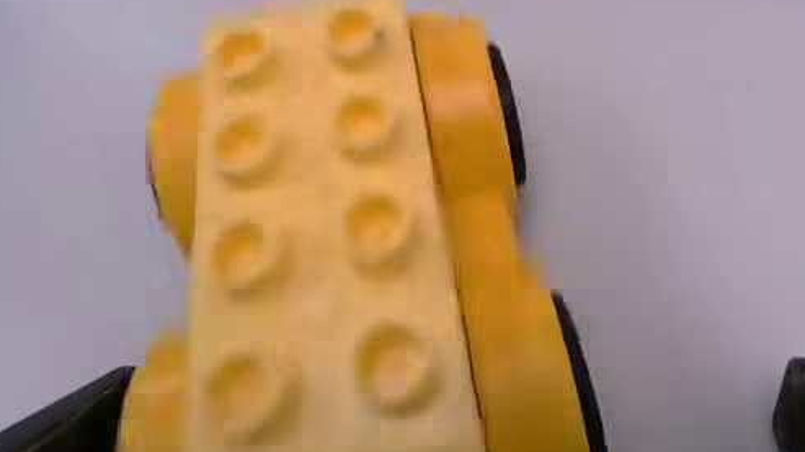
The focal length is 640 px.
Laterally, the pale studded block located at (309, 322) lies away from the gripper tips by 0.7 in left.
